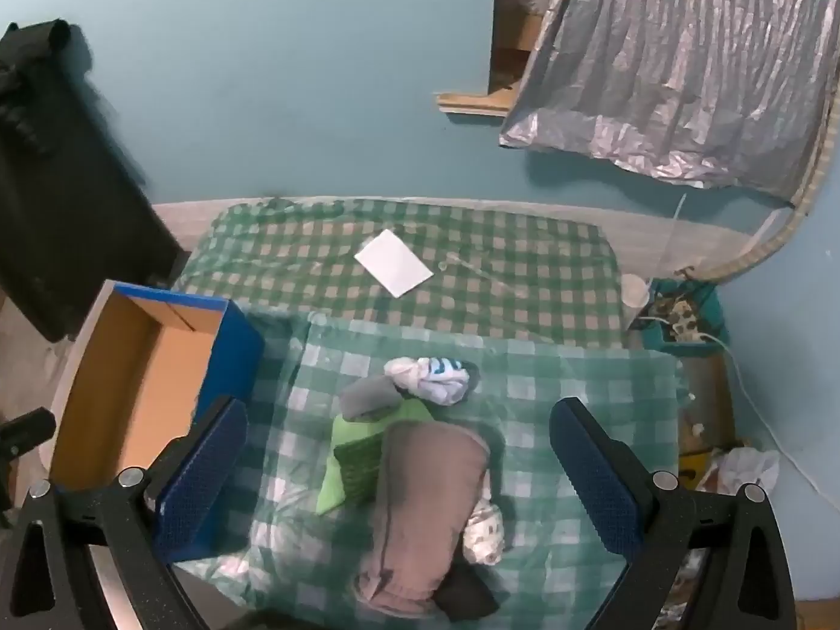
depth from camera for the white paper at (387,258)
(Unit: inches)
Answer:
Its depth is about 37.4 in.
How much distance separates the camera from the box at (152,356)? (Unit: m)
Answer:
About 0.484 m.
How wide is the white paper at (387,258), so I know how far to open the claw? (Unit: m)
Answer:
That'd be about 0.117 m.
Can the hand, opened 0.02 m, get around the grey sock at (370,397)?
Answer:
No
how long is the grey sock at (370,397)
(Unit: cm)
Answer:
Looks like 6.7 cm.
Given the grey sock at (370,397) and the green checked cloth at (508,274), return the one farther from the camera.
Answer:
The green checked cloth is farther.
